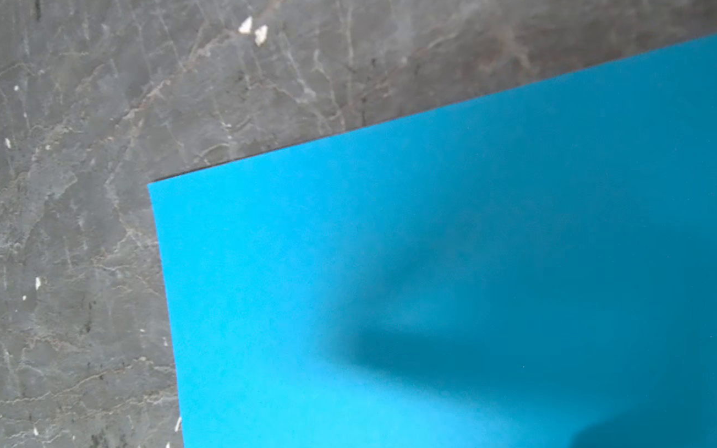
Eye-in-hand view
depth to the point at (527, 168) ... 9.2 centimetres
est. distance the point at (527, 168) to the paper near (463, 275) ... 3.1 centimetres
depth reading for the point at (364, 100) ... 11.6 centimetres
